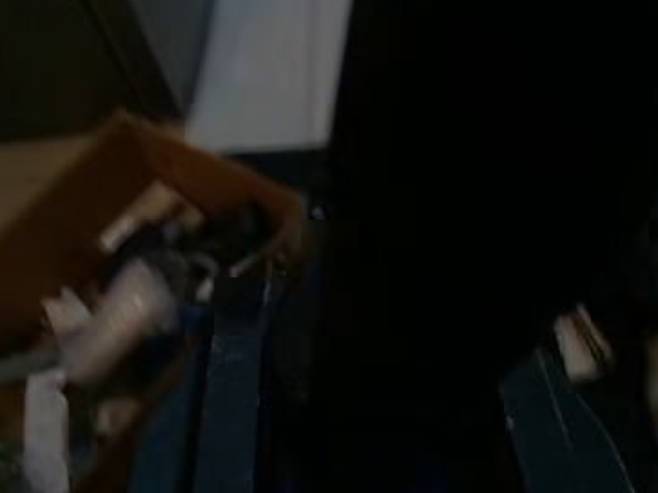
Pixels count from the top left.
Q: I need to know if the surface at (158, 183) is closer than 80 inches to the camera. Return JSON.
A: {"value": true}
Q: At what distance from the camera does the surface at (111, 185) appear in inches? Return JSON.
A: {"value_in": 30.3}
Q: Depth reading at the surface at (584, 415) in inches? Return JSON.
A: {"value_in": 2.9}
Q: Need depth of the surface at (187, 267) from the camera. Measure in inches. Return JSON.
A: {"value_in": 28.1}
Q: Figure out whether the surface at (165, 243) or the surface at (216, 347) is nearer the camera. Return JSON.
A: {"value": "surface at (216, 347)"}
Q: Looking at this photo, what's the depth of the surface at (185, 486) in inches? Return JSON.
A: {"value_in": 2.6}
